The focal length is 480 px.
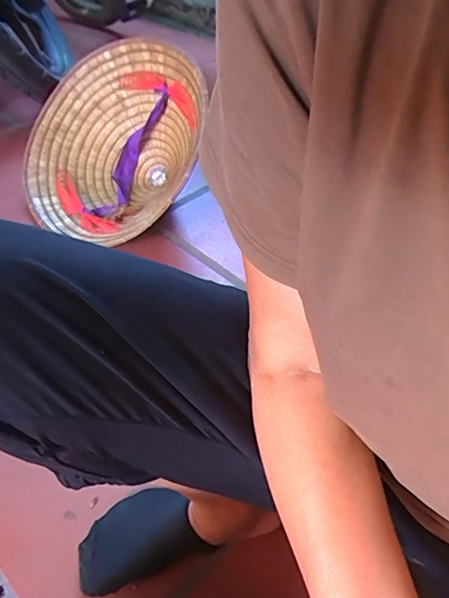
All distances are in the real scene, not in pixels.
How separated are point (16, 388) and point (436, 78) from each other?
0.776 feet

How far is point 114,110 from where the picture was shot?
977mm

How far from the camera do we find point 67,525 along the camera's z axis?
1.770 feet

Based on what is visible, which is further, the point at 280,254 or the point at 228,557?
the point at 228,557

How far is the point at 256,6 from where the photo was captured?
0.610 feet

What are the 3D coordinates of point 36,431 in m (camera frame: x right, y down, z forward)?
(-0.104, 0.074, 0.265)

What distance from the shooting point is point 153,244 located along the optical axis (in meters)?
0.898

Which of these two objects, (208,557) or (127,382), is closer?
(127,382)

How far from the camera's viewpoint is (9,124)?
1170 mm

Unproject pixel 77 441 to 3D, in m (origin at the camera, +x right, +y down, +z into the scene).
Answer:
(-0.086, 0.083, 0.279)

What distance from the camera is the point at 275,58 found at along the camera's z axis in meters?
0.194

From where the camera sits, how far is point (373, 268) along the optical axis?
0.603 feet

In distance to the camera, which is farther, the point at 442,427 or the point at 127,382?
the point at 127,382

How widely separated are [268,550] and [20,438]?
374 millimetres

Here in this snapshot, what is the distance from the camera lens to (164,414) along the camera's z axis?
0.950ft

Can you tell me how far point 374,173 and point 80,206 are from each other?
851mm

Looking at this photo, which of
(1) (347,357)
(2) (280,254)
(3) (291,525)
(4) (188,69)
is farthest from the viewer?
(4) (188,69)

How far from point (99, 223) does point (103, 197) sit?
12.1 centimetres

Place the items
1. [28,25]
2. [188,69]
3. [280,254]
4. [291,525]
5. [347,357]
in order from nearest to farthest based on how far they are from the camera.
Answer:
[347,357] → [280,254] → [291,525] → [188,69] → [28,25]

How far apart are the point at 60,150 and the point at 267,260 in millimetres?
837

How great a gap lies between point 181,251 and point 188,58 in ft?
1.089

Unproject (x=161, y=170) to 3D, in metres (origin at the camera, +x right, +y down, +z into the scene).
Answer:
(-0.133, -0.272, 1.014)

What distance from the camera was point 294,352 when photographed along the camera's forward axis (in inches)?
11.99
